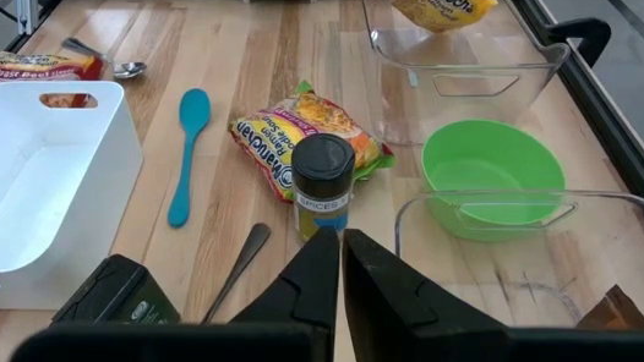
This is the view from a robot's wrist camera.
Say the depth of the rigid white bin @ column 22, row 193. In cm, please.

37.4 cm

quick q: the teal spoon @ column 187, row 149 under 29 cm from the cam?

No

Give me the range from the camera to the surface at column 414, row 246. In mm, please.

350 mm

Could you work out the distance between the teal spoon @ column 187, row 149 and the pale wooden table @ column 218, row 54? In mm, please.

184 mm

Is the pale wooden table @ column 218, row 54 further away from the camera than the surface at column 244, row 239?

Yes

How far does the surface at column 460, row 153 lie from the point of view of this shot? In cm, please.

40.0 cm

